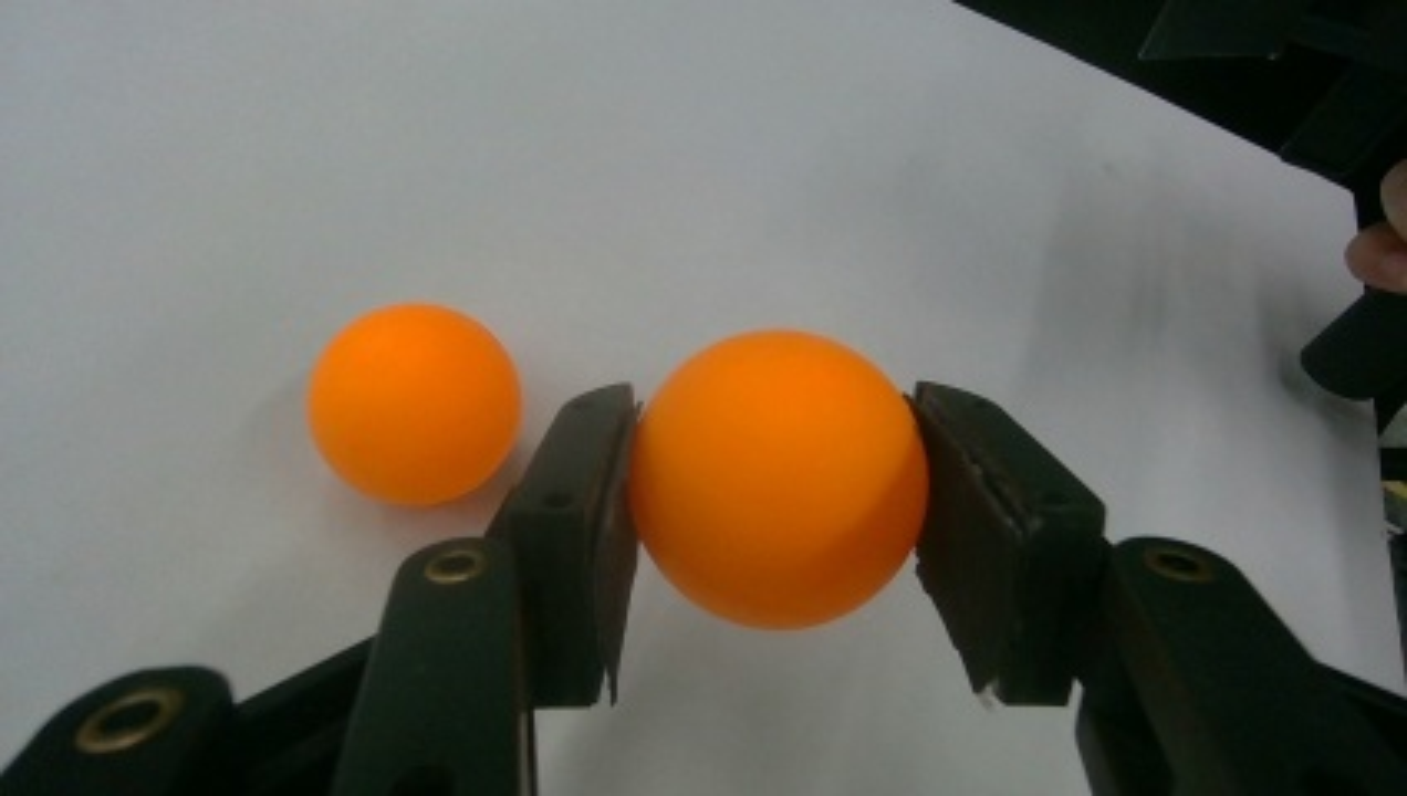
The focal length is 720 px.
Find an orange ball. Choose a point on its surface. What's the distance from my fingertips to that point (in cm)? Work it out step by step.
Where the fingertips would meet: at (769, 439), depth ≈ 11.2 cm
Orange ball: at (413, 389), depth ≈ 12.7 cm
Ahead = object depth - fingertip depth = 12.7 - 11.2 = 1.5 cm
Right of the fingertips ≈ -6.2 cm
Down from the fingertips ≈ -0.8 cm
Total distance = sqrt(ahead^2 + right^2 + down^2) = sqrt(1.5^2 + (-6.2)^2 + (-0.8)^2) = 6.4 cm
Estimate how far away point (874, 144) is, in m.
0.268
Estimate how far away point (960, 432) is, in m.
0.077
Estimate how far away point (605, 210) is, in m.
0.215
